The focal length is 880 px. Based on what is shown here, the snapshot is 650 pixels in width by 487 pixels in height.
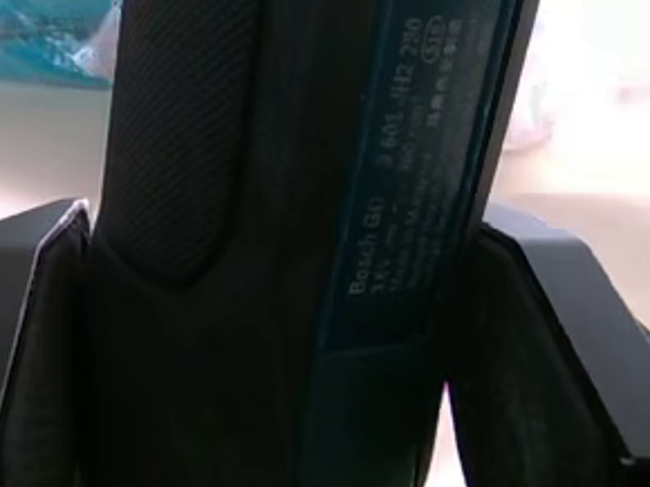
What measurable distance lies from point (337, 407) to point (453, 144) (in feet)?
0.079

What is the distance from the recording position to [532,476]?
73 mm

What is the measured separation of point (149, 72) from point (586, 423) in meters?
0.042

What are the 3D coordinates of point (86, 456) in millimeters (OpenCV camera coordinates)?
(-23, 20, 83)

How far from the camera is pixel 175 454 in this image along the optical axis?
0.256 feet

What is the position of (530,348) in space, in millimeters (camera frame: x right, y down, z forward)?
(16, 8, 72)

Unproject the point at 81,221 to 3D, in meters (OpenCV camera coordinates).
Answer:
(-0.025, -0.002, 0.089)

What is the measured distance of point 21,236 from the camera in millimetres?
79

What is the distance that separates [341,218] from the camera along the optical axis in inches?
2.71

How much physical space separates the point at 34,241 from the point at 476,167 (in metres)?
0.039

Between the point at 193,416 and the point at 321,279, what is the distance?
1.7cm

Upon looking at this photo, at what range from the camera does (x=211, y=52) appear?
0.066 metres

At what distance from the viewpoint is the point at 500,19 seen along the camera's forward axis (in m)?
0.068

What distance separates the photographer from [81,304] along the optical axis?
3.26 inches

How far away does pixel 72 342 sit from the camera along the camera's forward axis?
0.273ft

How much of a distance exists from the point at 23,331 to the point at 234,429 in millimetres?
20

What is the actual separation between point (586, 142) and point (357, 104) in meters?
0.389

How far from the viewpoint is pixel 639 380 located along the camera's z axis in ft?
0.223
